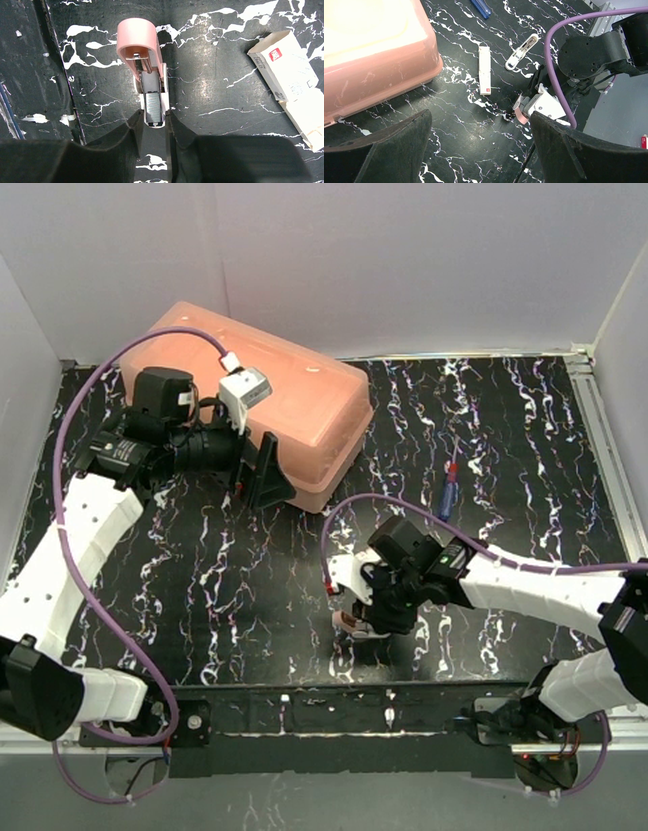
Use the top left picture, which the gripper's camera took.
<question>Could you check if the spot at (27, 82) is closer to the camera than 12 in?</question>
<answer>yes</answer>
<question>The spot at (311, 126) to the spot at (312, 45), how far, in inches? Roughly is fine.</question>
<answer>3 in</answer>
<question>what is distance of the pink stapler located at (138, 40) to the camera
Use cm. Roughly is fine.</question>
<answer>8 cm</answer>
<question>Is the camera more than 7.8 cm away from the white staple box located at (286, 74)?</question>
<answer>yes</answer>
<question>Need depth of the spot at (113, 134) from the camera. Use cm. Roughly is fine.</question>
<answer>9 cm</answer>
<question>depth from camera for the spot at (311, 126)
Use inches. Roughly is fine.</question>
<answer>6 in</answer>
